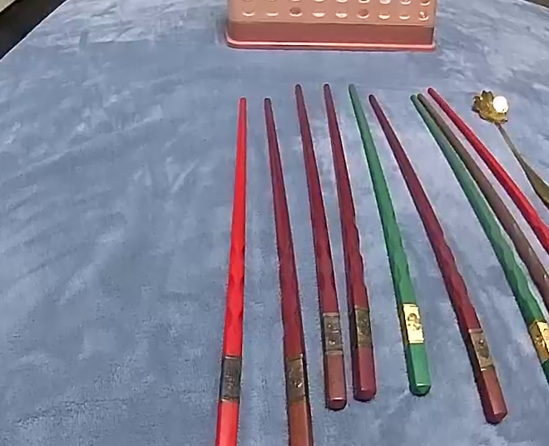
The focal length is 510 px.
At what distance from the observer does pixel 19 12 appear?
602 mm

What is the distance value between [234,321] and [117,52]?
1.047 feet

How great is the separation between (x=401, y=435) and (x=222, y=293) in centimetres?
9.5

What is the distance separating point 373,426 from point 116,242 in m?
0.146

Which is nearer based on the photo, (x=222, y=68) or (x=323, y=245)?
(x=323, y=245)

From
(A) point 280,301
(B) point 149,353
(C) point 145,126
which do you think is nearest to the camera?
(B) point 149,353

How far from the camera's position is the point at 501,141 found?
1.060 feet

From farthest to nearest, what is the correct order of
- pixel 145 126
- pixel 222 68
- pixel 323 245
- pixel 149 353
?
pixel 222 68, pixel 145 126, pixel 323 245, pixel 149 353

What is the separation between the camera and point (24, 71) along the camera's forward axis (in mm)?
415

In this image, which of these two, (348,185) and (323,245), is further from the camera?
(348,185)

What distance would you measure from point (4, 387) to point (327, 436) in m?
0.129

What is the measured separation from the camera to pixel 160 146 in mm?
302

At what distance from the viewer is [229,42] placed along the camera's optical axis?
16.66 inches

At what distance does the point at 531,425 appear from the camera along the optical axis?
172 mm

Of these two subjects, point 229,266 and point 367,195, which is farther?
point 367,195

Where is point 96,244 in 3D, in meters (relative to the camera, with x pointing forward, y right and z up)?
(0.239, -0.086, -0.009)

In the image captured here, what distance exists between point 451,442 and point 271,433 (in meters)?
0.067

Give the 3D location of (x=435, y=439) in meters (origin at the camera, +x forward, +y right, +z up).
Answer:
(0.169, 0.061, -0.075)

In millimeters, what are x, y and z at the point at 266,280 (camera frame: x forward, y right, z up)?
(223, -3, -25)

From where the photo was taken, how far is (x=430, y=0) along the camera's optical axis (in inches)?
15.97

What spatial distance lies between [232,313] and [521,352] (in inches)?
4.98

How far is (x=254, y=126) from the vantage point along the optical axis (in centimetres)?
31.9

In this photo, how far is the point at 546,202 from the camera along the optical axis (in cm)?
27.3
